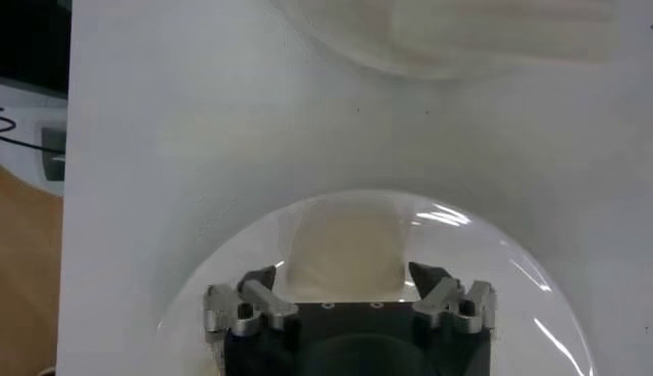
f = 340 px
[request] How far is the point at column 340, row 106 from me, looking through this camera, in cm? Round it. Return JSON.
[reply] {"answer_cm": 25}
[request] From this vantage point, how far off is the baozi @ column 345, row 245, in cm? Round it. Return JSON.
[reply] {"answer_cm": 23}
[request] How far do you reckon the baozi @ column 345, row 245 is from the point at column 565, row 111, in cm? Round it. Return JSON.
[reply] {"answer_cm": 20}
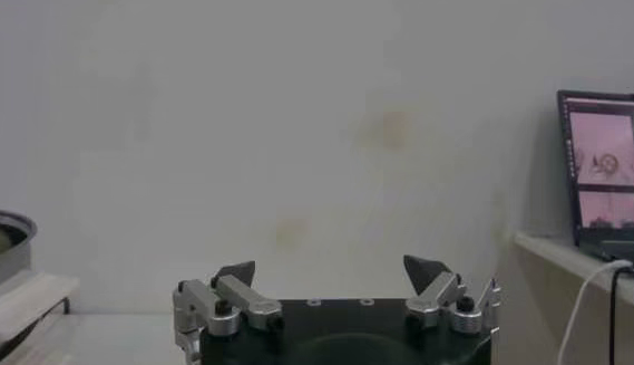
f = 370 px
[request] How far is the laptop @ column 614, row 169 from me, looking through this camera, in cm? Round it. Return JSON.
[reply] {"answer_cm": 59}
[request] From this vantage point, how far off is the point at column 412, row 11, in cm? Round it. Return JSON.
[reply] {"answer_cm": 58}
[request] How far do you reckon the point at column 617, row 281 is from the laptop @ column 614, row 169, in cm? Round it. Return JSON.
[reply] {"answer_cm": 23}
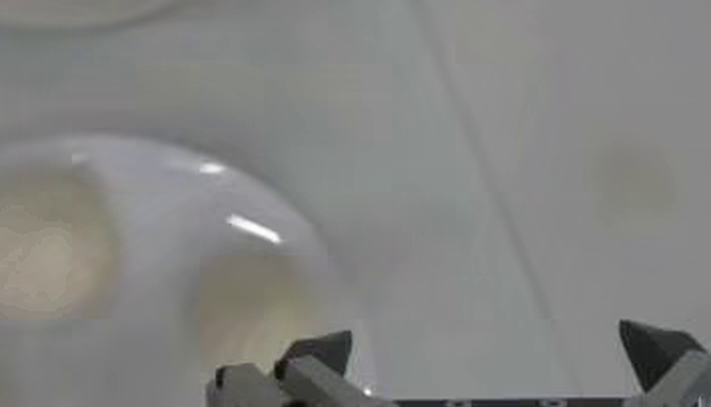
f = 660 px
[request] How far is the point at column 614, row 226 from me, looking through this camera, in cm? Round it. Return JSON.
[reply] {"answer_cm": 52}
[request] From this vantage point, how far off is the point at column 4, row 14, in cm? Round it. Return JSON.
[reply] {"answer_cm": 46}
[request] How far do you reckon the point at column 622, row 182 is from the point at column 478, row 180, in cm? Round it. Return JSON.
[reply] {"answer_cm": 15}
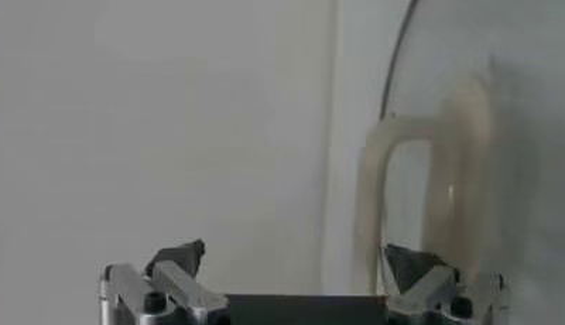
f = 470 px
[request] How far is the point at column 274, row 312 from me, looking through this camera, in cm? Round it. Return JSON.
[reply] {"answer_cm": 16}
[request] From this vantage point, how far off is the point at column 81, row 318, in cm? Round it. Return JSON.
[reply] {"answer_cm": 49}
[request] How far do you reckon the point at column 274, row 312 is from the point at column 240, row 82, in cm? Round it. Return JSON.
[reply] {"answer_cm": 32}
